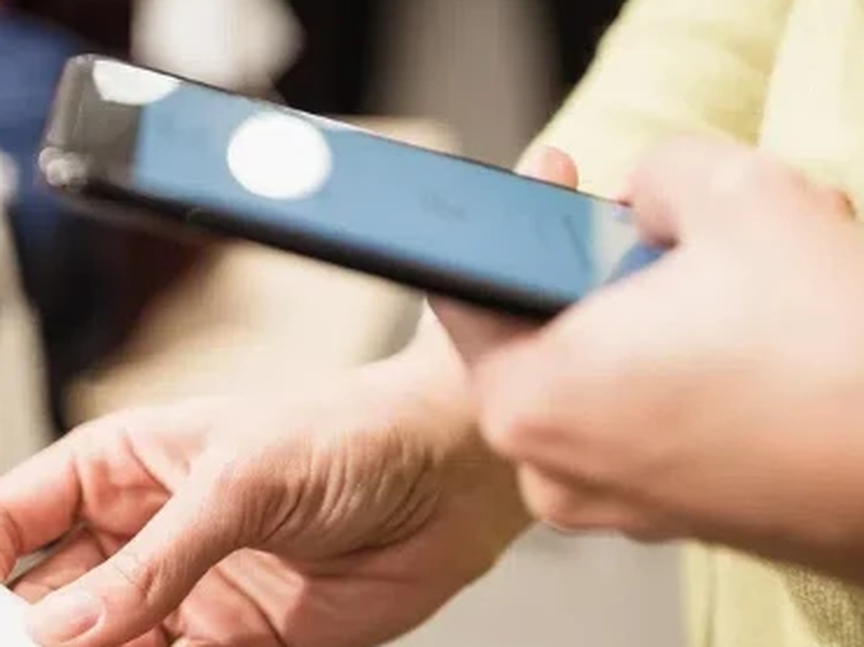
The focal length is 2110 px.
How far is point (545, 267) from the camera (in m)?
0.437
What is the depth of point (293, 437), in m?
0.536
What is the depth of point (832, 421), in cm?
38.7
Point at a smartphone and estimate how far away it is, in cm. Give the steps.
Position in the image: (325, 192)
Opposite edges: (50, 122), (643, 267)
Apparent size = sqrt((643 - 50)^2 + (267 - 122)^2) = 610 px
Actual size ≈ 12.8 cm
Depth = focal length * actual size / apparent size = 2110 * 12.8 / 610 = 44.3 cm
